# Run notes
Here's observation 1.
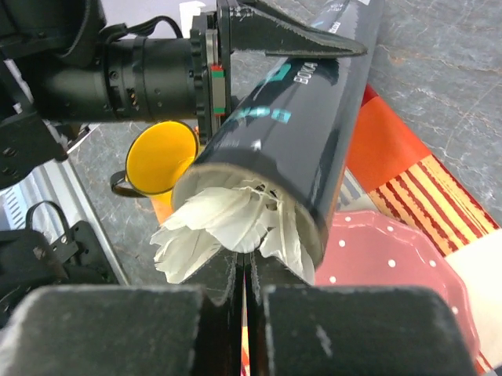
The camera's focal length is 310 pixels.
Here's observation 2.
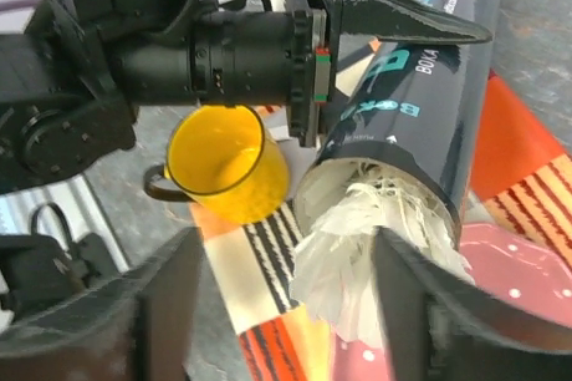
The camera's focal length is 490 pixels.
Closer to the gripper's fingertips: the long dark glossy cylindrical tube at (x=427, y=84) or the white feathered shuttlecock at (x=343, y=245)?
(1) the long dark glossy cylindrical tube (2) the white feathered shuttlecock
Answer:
2
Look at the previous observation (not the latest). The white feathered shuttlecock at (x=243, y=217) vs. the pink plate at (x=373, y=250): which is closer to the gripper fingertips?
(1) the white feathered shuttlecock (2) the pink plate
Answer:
1
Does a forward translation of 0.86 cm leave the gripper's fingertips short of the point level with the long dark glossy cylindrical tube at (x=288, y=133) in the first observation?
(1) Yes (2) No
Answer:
1
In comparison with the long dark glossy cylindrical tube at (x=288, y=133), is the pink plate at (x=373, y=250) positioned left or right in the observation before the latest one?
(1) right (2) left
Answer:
1
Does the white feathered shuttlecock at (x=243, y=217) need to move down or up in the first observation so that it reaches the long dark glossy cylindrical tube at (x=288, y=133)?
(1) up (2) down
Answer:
1
